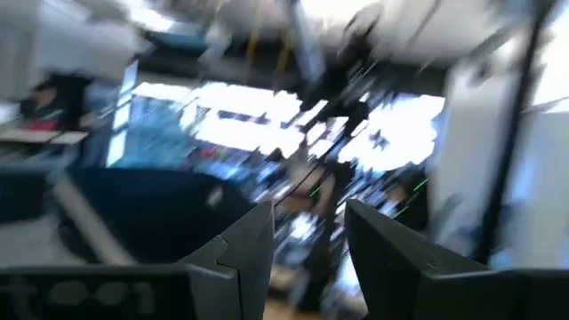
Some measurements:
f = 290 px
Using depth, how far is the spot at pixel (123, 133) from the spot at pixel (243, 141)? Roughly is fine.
About 171 cm.
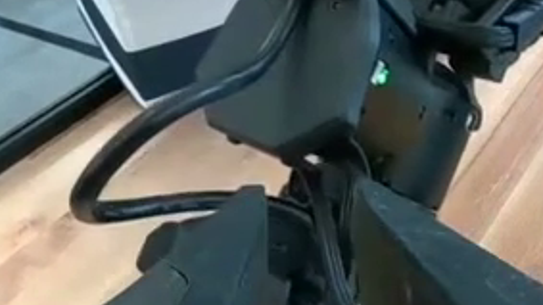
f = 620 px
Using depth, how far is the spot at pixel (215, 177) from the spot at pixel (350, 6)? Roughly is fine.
About 30 cm.
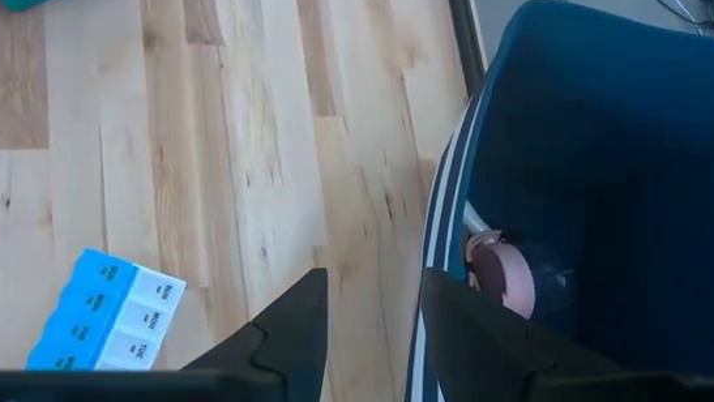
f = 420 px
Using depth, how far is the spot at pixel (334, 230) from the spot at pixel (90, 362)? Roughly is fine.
About 26 cm.
